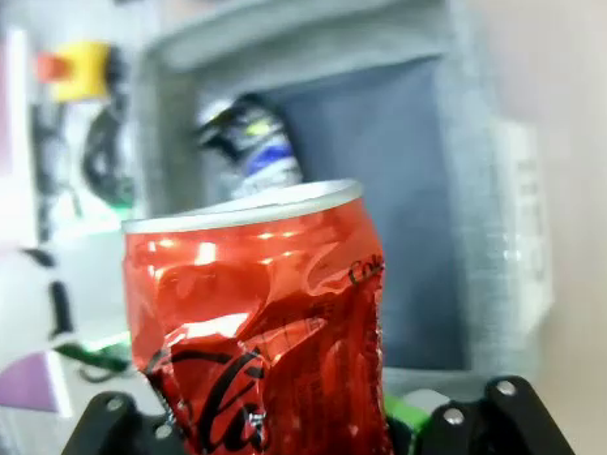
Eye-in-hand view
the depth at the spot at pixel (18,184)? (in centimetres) 62.5 centimetres
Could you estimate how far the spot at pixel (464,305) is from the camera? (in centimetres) 29.1 centimetres
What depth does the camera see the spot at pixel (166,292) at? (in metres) 0.090 metres
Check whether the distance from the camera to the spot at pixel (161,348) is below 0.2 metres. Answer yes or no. Yes
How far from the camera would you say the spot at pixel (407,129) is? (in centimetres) 29.7 centimetres
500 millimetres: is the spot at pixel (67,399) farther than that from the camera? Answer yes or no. Yes
